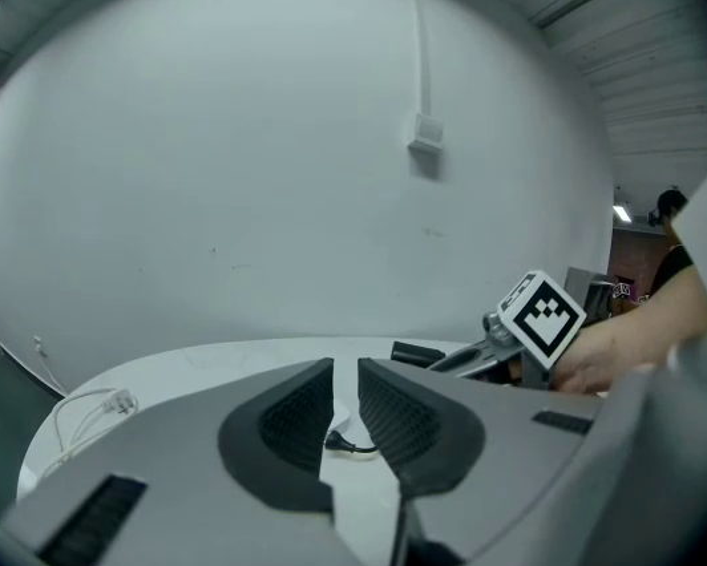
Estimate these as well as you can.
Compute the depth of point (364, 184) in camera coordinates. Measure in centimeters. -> Roughly 46.9 centimeters
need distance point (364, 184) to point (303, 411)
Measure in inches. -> Roughly 19.6 inches
